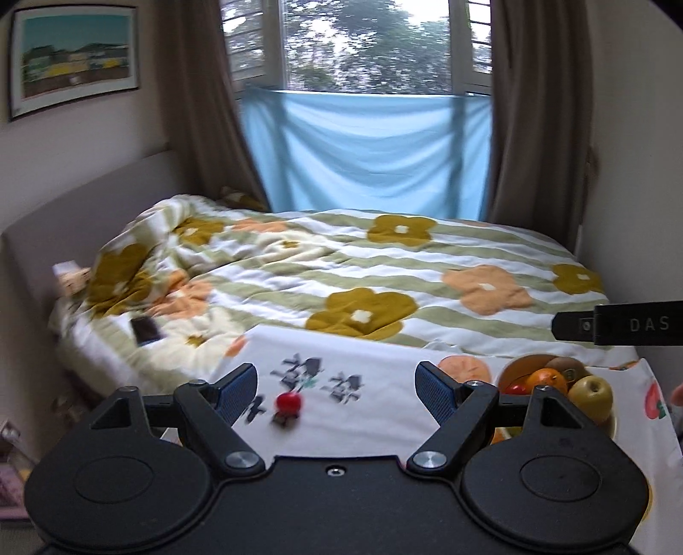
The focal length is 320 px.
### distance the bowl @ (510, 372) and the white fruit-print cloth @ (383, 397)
~7.0 in

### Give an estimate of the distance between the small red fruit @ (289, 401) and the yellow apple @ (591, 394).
~15.2 in

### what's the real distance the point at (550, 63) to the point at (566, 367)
~54.3 in

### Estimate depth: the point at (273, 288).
~39.0 in

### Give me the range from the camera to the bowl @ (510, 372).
~14.9 in

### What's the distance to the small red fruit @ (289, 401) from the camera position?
~14.8 in

